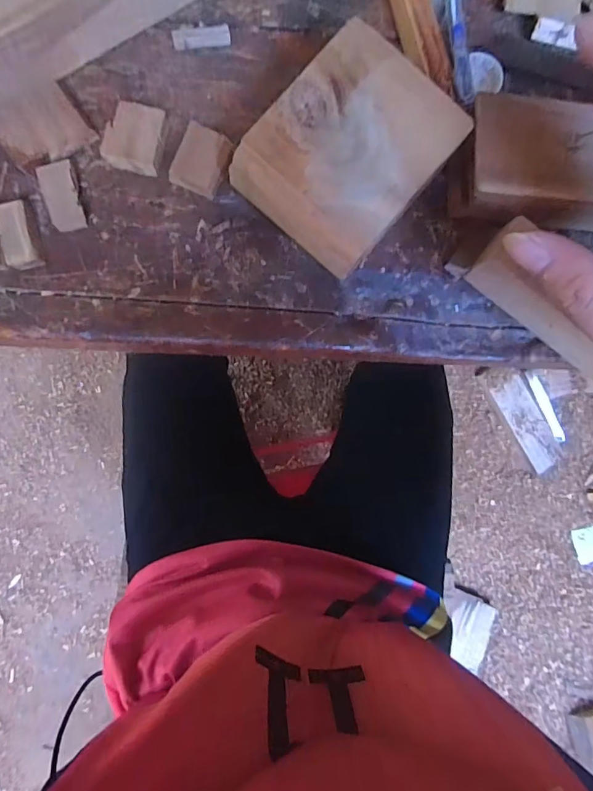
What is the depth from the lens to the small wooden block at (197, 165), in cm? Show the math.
Edges: (215, 131), (190, 191)
Real size parallel to the image plane ≈ 3.7 cm
Size in pixels = √((215 - 190)² + (191 - 131)²) = 65 px
Focal length ≈ 460 px
Depth = focal length × real size / size in pixels = 460 × 3.7 / 65 = 26.2 cm
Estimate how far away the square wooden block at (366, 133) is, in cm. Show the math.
Edges: (418, 68), (278, 227)
Real size parallel to the image plane ≈ 11.6 cm
Size in pixels = √((418 - 278)² + (227 - 68)²) = 212 px
Depth = focal length × real size / size in pixels = 460 × 11.6 / 212 = 25.2 cm
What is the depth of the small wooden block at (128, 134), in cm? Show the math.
Edges: (140, 103), (125, 171)
Real size parallel to the image plane ≈ 3.9 cm
Size in pixels = √((140 - 125)² + (171 - 103)²) = 70 px
Depth = focal length × real size / size in pixels = 460 × 3.9 / 70 = 25.6 cm
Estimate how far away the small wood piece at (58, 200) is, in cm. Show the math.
Edges: (52, 162), (71, 231)
Real size parallel to the image plane ≈ 3.9 cm
Size in pixels = √((71 - 52)² + (231 - 162)²) = 72 px
Depth = focal length × real size / size in pixels = 460 × 3.9 / 72 = 24.9 cm
